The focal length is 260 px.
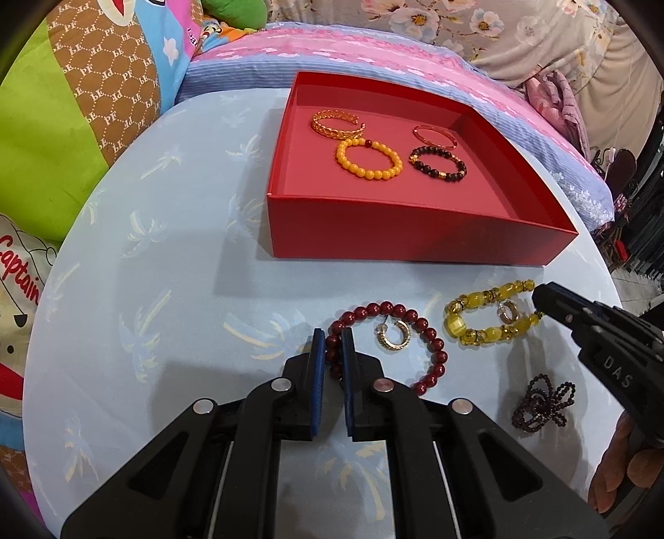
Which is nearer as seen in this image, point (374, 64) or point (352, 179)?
point (352, 179)

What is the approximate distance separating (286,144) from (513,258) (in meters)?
0.207

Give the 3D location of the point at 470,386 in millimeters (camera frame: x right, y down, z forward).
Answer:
(80, 68, 121)

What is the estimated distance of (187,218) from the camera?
0.517 ft

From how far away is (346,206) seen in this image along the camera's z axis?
11.2 cm

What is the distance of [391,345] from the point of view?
0.422 ft

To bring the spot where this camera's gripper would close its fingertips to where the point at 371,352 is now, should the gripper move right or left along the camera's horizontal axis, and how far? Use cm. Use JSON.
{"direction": "right", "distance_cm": 2.0}

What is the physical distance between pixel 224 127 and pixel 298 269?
200 millimetres

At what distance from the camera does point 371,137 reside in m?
0.243

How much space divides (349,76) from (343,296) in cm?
26.5

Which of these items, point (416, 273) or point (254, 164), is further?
point (254, 164)

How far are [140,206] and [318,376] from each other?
0.189 metres

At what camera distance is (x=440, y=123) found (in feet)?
0.962

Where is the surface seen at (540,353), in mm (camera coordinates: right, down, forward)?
(155, 63, 135)

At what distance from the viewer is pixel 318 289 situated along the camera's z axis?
0.143 meters

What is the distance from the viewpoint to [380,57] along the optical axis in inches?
16.84

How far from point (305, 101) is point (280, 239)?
0.233 meters

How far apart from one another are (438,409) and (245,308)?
105mm

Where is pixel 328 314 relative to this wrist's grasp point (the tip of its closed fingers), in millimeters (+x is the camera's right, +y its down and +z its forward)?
(-2, -10, 5)

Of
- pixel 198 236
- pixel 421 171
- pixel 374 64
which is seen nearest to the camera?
pixel 198 236

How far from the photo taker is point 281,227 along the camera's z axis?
0.402 feet

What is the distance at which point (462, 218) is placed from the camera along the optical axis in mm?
121

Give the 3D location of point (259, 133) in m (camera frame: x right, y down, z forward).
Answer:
(-0.074, -0.139, 0.226)

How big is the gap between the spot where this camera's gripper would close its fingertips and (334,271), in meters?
0.039

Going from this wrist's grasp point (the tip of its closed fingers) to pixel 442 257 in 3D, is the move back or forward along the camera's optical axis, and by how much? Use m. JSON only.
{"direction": "forward", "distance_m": 0.024}

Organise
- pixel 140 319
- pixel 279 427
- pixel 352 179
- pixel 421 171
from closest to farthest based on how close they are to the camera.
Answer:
pixel 279 427, pixel 140 319, pixel 352 179, pixel 421 171

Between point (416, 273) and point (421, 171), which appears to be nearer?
point (416, 273)
